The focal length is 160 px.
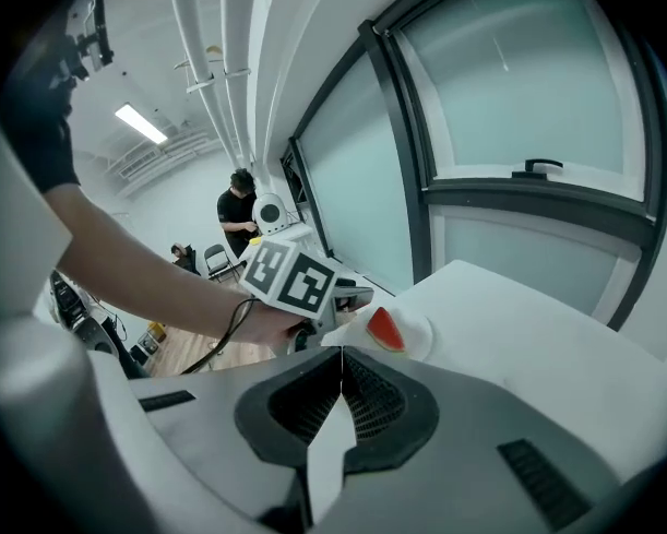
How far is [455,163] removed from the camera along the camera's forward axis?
0.506m

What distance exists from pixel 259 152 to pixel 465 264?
314.1cm

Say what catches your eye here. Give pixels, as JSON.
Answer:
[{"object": "watermelon", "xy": [385, 330]}]

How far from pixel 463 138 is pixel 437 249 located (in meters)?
0.550

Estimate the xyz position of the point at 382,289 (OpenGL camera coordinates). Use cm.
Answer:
(44.4, -20.8, -144.2)

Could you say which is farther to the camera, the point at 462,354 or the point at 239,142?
the point at 239,142

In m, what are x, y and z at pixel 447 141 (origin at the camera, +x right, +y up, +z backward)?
(0.452, 0.511, -0.485)

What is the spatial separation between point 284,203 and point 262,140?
3.685ft

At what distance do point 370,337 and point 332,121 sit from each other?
1.476 metres

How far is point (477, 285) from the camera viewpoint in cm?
29.1

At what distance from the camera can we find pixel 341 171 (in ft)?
4.262

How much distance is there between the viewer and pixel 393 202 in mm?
948

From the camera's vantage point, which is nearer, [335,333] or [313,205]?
[335,333]

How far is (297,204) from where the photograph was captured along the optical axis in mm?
2830

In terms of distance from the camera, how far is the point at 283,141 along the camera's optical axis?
69.07 inches

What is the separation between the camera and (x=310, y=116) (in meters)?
1.224

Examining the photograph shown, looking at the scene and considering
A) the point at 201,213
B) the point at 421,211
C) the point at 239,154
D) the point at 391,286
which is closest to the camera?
the point at 421,211

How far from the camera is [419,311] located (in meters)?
0.296
